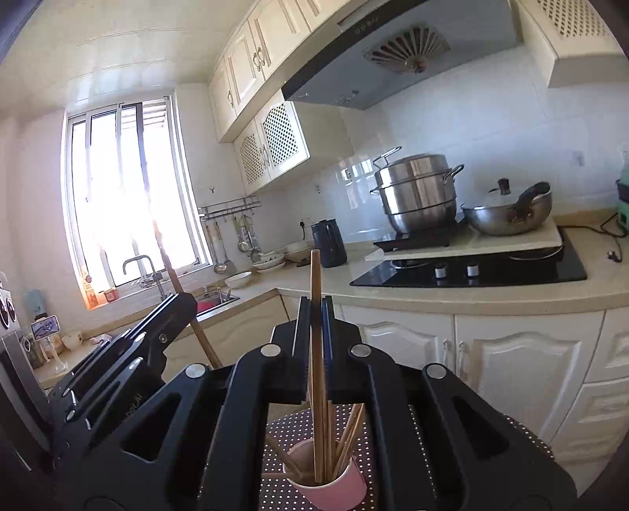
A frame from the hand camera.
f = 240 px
Input: Find the depth of the spot at pixel [461, 275].
Output: 58.7 centimeters
Input: distance from camera to the spot at pixel [352, 258]?
Output: 124.5 centimeters
Input: When you look at this picture and think about how far things are from the camera, which would you say is nearer, the spot at pixel [514, 217] or the spot at pixel [142, 144]?
Output: the spot at pixel [514, 217]
Input: The spot at pixel [212, 384] or the spot at pixel [477, 296]: which one is farther away from the camera?
Output: the spot at pixel [477, 296]
Input: Camera distance of the spot at pixel [499, 239]?
Output: 52.4 centimeters
